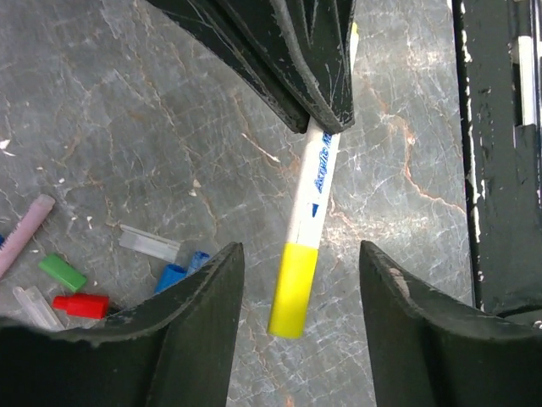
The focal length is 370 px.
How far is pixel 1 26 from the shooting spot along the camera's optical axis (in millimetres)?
255

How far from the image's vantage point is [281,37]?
0.094 metres

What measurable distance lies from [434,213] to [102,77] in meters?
0.264

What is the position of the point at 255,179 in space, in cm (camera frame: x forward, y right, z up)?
(27.3, -1.1, 1.8)

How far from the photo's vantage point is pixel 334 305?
0.287 m

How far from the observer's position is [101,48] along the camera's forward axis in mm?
259

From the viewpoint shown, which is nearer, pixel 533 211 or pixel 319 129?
pixel 319 129

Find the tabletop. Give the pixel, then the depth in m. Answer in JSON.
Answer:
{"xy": [110, 127], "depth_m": 0.265}

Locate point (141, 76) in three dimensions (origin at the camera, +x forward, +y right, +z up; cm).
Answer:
(26.2, -8.9, 8.8)

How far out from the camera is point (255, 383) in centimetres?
29.0

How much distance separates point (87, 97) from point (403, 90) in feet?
0.744

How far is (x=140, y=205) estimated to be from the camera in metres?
0.271

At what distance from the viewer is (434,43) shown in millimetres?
268

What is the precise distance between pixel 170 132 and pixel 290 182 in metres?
0.093

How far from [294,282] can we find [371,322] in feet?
0.143

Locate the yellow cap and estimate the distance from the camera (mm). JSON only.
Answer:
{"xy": [294, 288], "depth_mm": 120}

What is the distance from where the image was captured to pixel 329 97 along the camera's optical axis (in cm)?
11.6

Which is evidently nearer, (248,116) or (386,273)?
(386,273)
